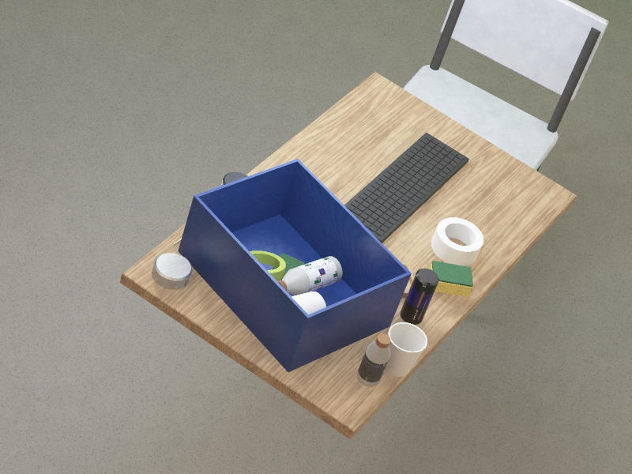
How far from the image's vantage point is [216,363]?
187.38 inches

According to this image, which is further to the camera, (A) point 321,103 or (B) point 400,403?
(A) point 321,103

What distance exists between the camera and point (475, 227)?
426.0 centimetres

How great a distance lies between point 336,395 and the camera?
150.47 inches

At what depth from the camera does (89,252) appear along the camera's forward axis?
4.936m

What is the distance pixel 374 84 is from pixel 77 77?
1.199m

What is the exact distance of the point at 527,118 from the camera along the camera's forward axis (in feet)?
16.744

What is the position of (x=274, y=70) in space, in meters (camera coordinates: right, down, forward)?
(-0.132, -0.528, 5.733)

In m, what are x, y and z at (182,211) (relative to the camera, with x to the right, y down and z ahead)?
(-0.380, -0.073, 5.150)

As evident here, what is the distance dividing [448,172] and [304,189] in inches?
19.48

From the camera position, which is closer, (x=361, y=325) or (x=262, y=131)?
(x=361, y=325)

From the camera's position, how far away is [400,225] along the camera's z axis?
426.1cm

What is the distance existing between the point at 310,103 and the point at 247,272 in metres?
1.894

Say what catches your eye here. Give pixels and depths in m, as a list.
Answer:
- keyboard [405,186]: 4.354 m

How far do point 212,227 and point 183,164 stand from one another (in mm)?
1433

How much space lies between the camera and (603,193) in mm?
5707

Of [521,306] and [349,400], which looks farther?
[521,306]

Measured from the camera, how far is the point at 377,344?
3.799 metres
